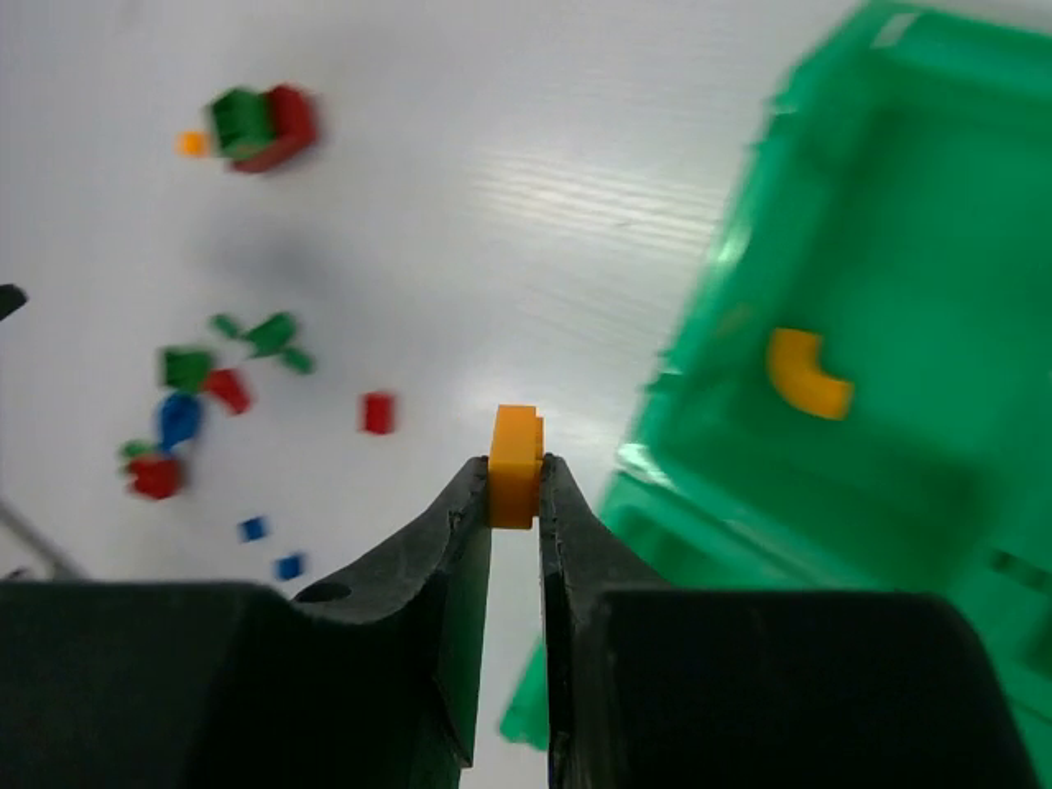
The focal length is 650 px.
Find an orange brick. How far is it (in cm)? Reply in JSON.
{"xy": [516, 466], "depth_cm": 14.0}
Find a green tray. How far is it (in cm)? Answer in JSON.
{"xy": [921, 198], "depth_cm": 24.5}
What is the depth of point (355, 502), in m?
0.427
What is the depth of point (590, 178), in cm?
31.4
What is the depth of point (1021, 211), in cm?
23.0
